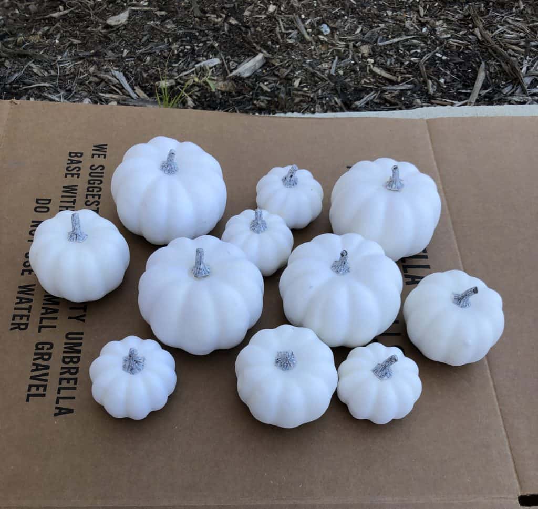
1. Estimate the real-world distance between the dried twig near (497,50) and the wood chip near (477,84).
0.08 m
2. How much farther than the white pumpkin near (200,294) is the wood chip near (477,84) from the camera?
0.42 m
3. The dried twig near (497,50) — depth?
1.28 m
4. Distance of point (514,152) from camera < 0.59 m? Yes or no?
no
